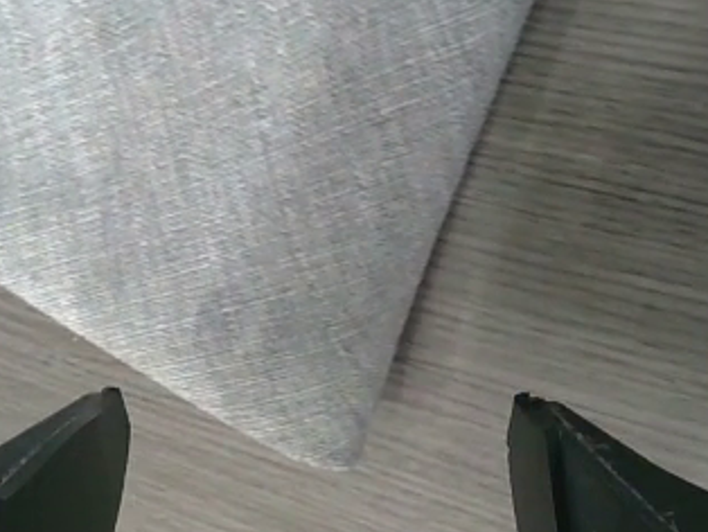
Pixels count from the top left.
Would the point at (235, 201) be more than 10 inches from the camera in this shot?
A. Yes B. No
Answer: B.
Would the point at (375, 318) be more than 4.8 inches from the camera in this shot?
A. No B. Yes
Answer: B.
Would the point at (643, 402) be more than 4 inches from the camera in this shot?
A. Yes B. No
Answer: A.
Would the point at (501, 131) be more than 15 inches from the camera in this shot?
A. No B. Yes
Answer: A.
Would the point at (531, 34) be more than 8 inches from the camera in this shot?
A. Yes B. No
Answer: B.
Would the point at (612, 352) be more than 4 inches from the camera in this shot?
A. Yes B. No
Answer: A.
